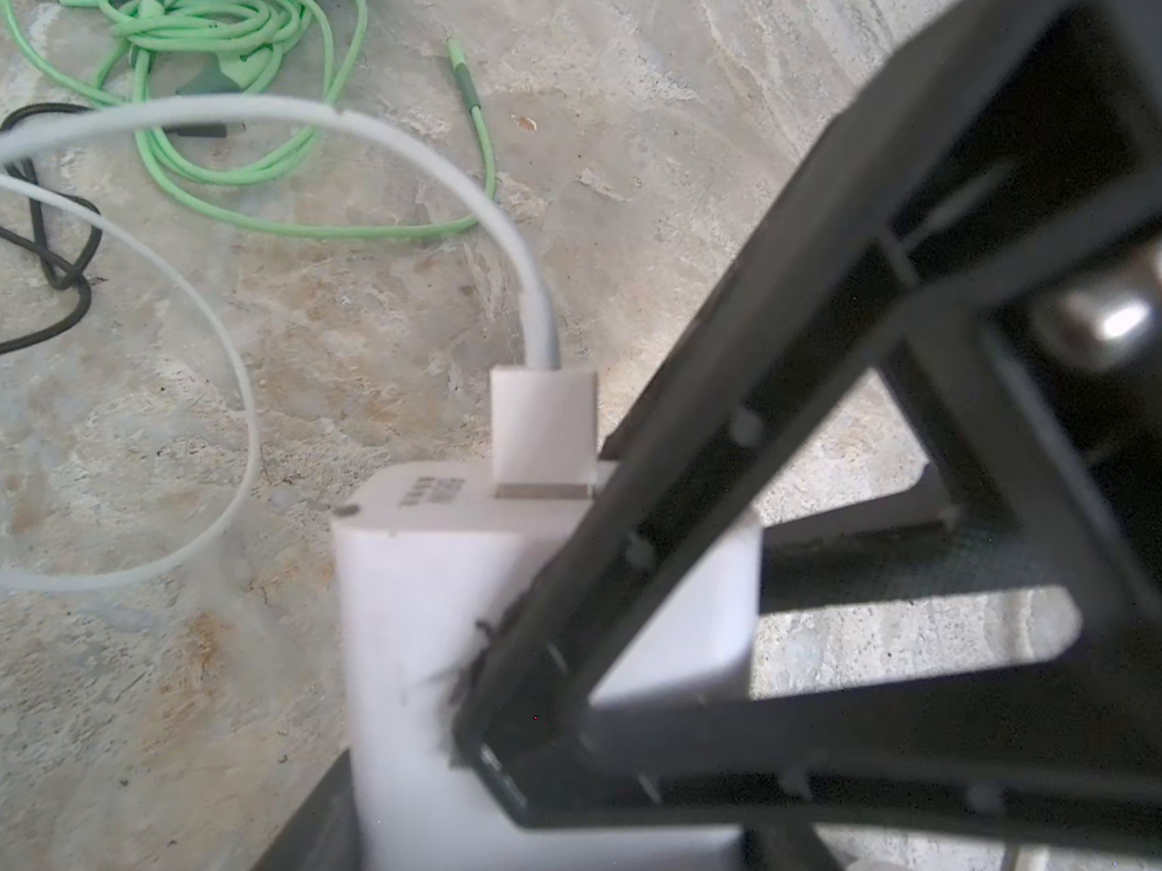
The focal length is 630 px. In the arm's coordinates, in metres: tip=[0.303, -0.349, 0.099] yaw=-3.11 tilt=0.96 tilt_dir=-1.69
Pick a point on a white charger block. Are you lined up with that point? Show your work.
White charger block: at (443, 550)
Going straight down, the gripper lands at: (536, 781)
Offset right in the image ≈ -0.018 m
Offset up in the image ≈ 0.022 m
Image right, in the arm's axes = (cos(yaw), sin(yaw)) = (cos(-3.11), sin(-3.11)) = (-1.000, -0.032)
Image up, in the arm's axes = (-sin(yaw), cos(yaw)) = (0.032, -1.000)
Move = offset right · image right + offset up · image up = -0.018 · (-1.000, -0.032) + 0.022 · (0.032, -1.000) = (0.019, -0.021) m
New position = tip + move = (0.303, -0.349) + (0.019, -0.021) = (0.322, -0.370) m
Length of the move = √(0.019² + (-0.021)²) = 0.028 m
Lined up (within 0.02 m)? 0.028 ≥ 0.02, so no
